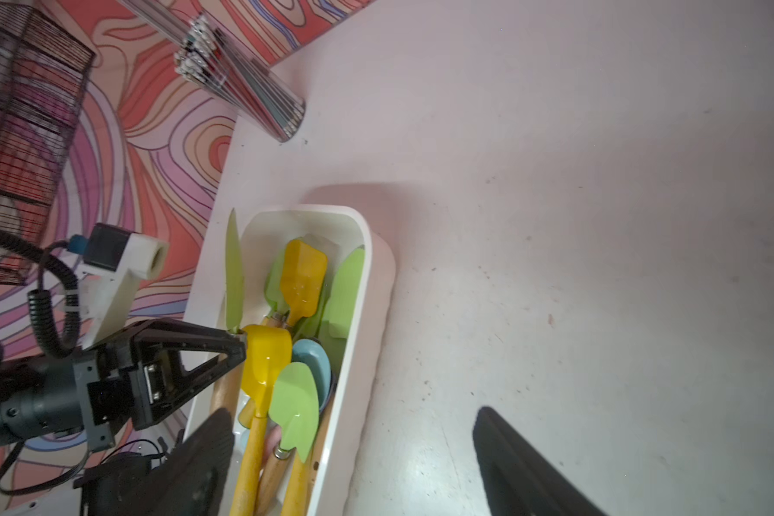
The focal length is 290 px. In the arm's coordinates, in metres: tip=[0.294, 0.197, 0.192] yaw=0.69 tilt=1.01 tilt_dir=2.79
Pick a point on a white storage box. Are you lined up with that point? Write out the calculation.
White storage box: at (333, 216)
Going straight down, the gripper lands at: (498, 398)
Offset right in the picture ≈ -0.119 m
Offset up in the picture ≈ 0.159 m
Picture right, in the arm's axes = (cos(yaw), sin(yaw)) = (cos(0.69), sin(0.69)) = (0.771, 0.637)
Picture up, in the arm's axes = (-sin(yaw), cos(yaw)) = (-0.637, 0.771)
Move = offset right * picture right + offset up * picture up = -0.119 * (0.771, 0.637) + 0.159 * (-0.637, 0.771) = (-0.193, 0.047) m
Target = tip + move = (0.294, 0.197) + (-0.193, 0.047) = (0.101, 0.244) m
Distance to move = sqrt((-0.193)^2 + 0.047^2) = 0.199 m
Lined up (within 0.02 m)? 0.199 >= 0.02, so no
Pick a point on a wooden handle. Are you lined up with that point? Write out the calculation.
Wooden handle: at (250, 466)
Going straight down, the gripper lands at: (498, 398)
Offset right in the picture ≈ -0.258 m
Offset up in the picture ≈ -0.076 m
Picture right, in the arm's axes = (cos(yaw), sin(yaw)) = (cos(0.69), sin(0.69)) = (0.771, 0.637)
Picture up, in the arm's axes = (-sin(yaw), cos(yaw)) = (-0.637, 0.771)
Move = offset right * picture right + offset up * picture up = -0.258 * (0.771, 0.637) + (-0.076) * (-0.637, 0.771) = (-0.151, -0.223) m
Target = tip + move = (0.294, 0.197) + (-0.151, -0.223) = (0.143, -0.026) m
Distance to move = sqrt((-0.151)^2 + (-0.223)^2) = 0.269 m
Lined up (within 0.02 m)? 0.269 >= 0.02, so no
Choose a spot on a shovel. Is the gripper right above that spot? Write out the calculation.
Shovel: at (267, 355)
Going straight down, the gripper lands at: (498, 398)
Offset right in the picture ≈ -0.234 m
Offset up in the picture ≈ 0.034 m
Picture right, in the arm's axes = (cos(yaw), sin(yaw)) = (cos(0.69), sin(0.69)) = (0.771, 0.637)
Picture up, in the arm's axes = (-sin(yaw), cos(yaw)) = (-0.637, 0.771)
Move = offset right * picture right + offset up * picture up = -0.234 * (0.771, 0.637) + 0.034 * (-0.637, 0.771) = (-0.202, -0.123) m
Target = tip + move = (0.294, 0.197) + (-0.202, -0.123) = (0.092, 0.074) m
Distance to move = sqrt((-0.202)^2 + (-0.123)^2) = 0.237 m
Lined up (within 0.02 m)? 0.237 >= 0.02, so no
